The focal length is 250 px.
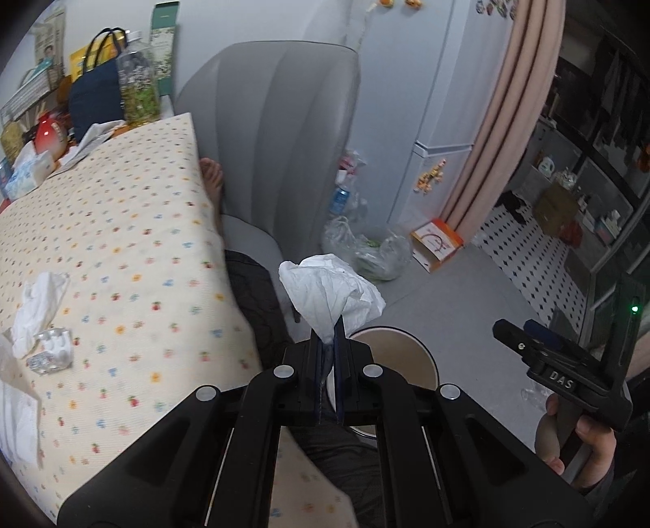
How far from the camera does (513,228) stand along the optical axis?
1601 mm

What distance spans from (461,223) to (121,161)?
1422mm

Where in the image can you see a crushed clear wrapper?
(51,351)

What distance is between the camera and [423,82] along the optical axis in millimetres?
633

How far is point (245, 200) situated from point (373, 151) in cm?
63.6

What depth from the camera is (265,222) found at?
60.8cm

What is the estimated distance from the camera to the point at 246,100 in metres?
0.460

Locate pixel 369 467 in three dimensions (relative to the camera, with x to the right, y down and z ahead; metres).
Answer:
(0.051, 0.235, 0.207)

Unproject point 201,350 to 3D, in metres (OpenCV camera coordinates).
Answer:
(-0.080, 0.059, 0.141)

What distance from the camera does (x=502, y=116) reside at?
2.479 feet

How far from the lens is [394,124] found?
826 mm

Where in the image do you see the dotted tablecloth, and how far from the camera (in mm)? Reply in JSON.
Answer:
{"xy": [121, 227], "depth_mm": 195}

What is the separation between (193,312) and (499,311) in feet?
4.565

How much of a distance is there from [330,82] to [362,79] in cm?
66.7

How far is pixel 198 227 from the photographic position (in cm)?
21.4

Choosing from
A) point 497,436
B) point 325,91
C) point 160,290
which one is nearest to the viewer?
point 497,436

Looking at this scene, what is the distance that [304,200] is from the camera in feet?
1.446

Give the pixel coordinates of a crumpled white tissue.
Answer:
[331,290]

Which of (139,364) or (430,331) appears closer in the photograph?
(139,364)

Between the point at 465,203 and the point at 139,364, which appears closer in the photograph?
the point at 139,364
